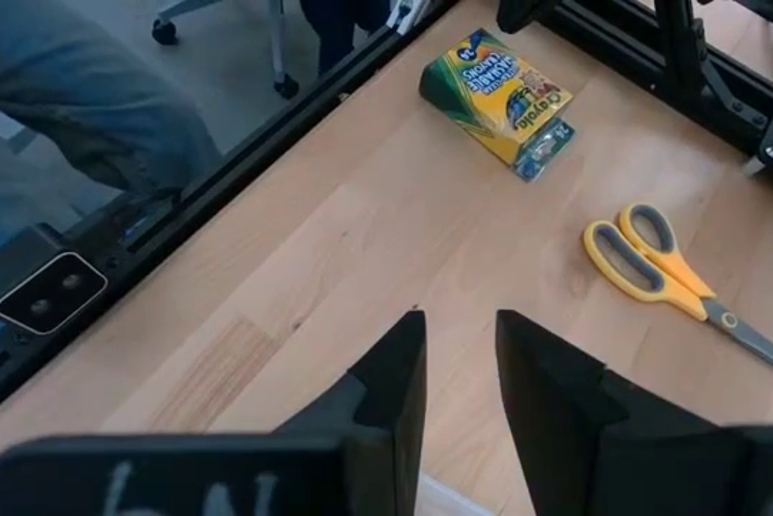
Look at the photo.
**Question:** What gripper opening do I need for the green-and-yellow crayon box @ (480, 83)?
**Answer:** Something like 7.3 cm.

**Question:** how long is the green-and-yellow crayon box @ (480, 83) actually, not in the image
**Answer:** Approximately 12.0 cm.

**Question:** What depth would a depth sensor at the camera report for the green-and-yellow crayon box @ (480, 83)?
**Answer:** Somewhere near 34.9 cm.

